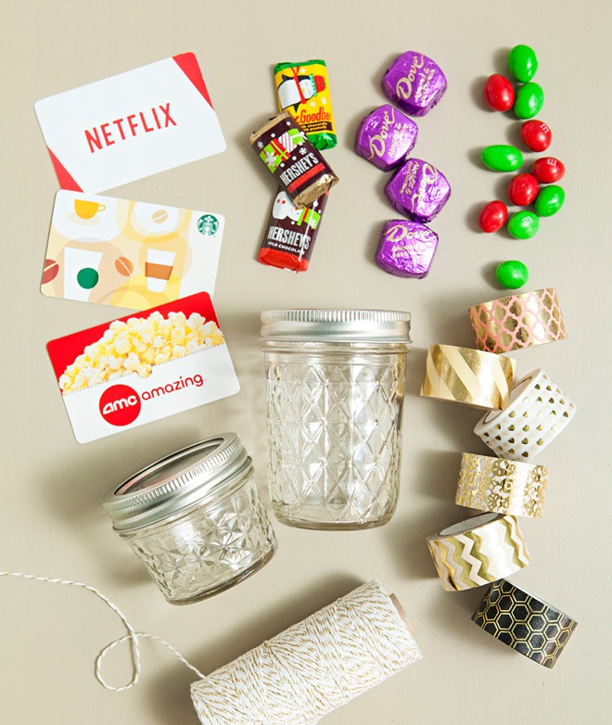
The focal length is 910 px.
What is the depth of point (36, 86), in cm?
47.4
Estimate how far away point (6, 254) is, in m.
0.476
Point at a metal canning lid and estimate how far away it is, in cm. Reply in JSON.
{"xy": [336, 324], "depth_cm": 42.4}
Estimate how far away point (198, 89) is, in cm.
47.6
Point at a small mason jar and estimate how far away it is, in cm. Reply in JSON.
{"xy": [334, 413], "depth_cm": 44.9}
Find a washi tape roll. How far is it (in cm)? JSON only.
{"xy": [478, 551], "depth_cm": 44.9}
